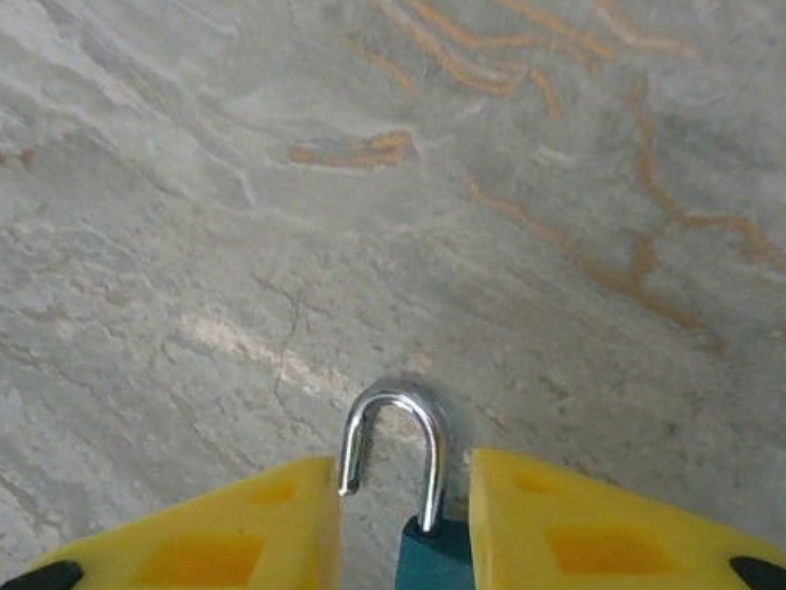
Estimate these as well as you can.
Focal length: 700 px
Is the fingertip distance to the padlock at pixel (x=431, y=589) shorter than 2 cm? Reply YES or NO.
NO

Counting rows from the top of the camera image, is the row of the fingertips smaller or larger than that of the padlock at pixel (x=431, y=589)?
smaller

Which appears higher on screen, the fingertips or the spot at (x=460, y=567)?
the fingertips

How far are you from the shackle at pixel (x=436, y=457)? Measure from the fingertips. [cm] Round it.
3 cm

